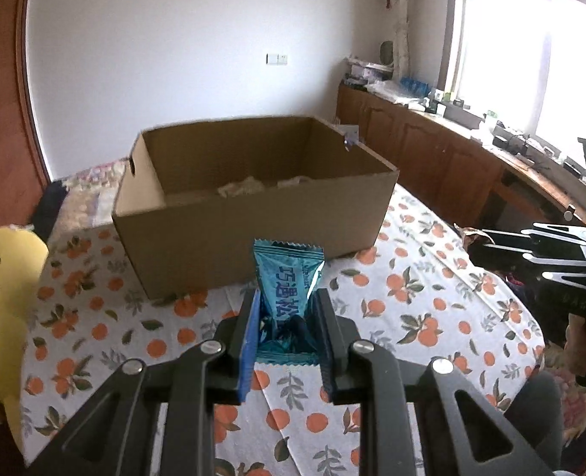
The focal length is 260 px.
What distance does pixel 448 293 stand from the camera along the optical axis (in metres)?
0.308

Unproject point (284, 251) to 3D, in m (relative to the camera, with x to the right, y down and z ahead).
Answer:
(-0.004, 0.007, 0.138)

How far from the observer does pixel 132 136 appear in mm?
1583

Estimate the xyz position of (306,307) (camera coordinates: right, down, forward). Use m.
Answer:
(0.006, 0.031, 0.115)

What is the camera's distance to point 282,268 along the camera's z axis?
0.130 meters

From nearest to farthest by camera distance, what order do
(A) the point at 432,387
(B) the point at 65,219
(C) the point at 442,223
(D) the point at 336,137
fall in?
(A) the point at 432,387 < (D) the point at 336,137 < (C) the point at 442,223 < (B) the point at 65,219

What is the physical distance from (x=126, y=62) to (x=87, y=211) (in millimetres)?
1282

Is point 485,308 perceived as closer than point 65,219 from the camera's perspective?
Yes

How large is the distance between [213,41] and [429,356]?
6.623 feet

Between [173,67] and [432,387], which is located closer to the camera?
[432,387]

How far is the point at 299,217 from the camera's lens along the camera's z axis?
0.263 meters

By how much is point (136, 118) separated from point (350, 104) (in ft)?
5.522

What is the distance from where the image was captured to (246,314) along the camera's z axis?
9.8 cm

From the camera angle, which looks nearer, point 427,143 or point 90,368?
point 90,368

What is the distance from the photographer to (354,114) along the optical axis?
6.308ft

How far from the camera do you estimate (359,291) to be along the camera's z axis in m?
0.305

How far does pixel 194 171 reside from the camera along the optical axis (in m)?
0.414

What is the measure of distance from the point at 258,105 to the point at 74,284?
76.85 inches

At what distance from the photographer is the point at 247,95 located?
177.4 centimetres

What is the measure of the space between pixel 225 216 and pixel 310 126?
0.299 metres

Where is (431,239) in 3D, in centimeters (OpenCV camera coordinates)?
(22.8, 0.4, 39.2)

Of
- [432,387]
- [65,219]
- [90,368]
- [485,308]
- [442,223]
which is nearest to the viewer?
[432,387]
